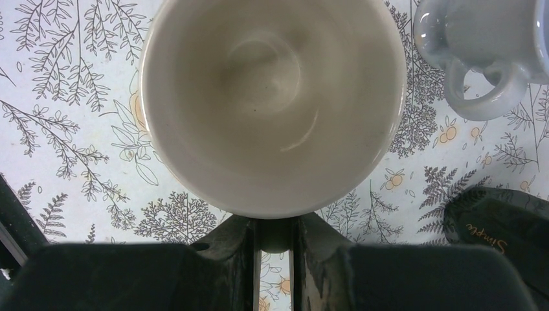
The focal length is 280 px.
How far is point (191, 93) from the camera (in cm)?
10.3
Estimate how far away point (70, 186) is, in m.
0.192
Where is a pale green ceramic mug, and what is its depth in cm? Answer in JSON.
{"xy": [272, 97], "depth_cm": 13.3}
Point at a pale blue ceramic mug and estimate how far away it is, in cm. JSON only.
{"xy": [480, 45], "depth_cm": 14.8}
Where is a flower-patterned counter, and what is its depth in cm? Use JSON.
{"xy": [65, 129], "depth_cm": 18.1}
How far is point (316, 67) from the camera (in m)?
0.120
